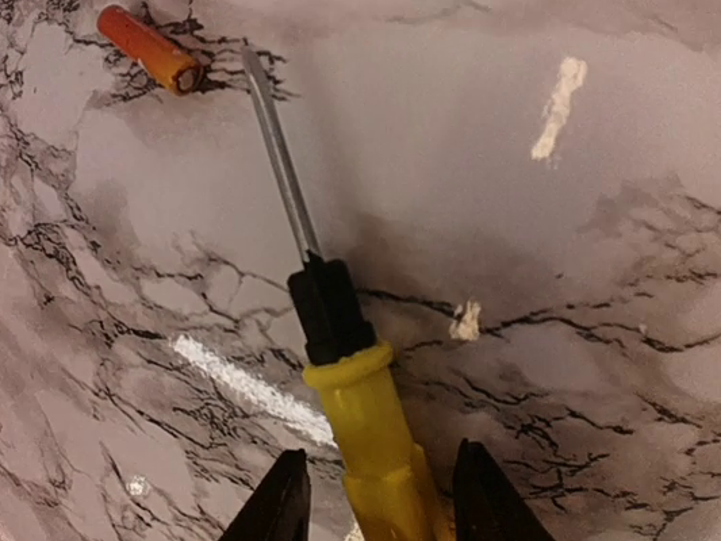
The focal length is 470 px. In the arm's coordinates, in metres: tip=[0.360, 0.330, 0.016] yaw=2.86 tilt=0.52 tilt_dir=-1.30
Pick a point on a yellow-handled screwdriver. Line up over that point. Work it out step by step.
Yellow-handled screwdriver: at (390, 486)
Where the gripper would land: (385, 465)
Gap right in the image ≈ 0.004 m
Gap up in the image ≈ 0.002 m
Image right, in the arm's axes = (cos(yaw), sin(yaw)) = (cos(2.86), sin(2.86)) = (-0.961, 0.278)
Image up, in the arm's axes = (-sin(yaw), cos(yaw)) = (-0.278, -0.961)
Move = gap right × image right + gap up × image up = 0.004 × (-0.961, 0.278) + 0.002 × (-0.278, -0.961) = (-0.004, -0.001) m
Goal = tip + move = (0.360, 0.330) + (-0.004, -0.001) = (0.356, 0.329) m
Distance to move = √((-0.004)² + (-0.001)²) = 0.004 m
Already lined up (within 0.02 m)? 0.004 < 0.02, so yes
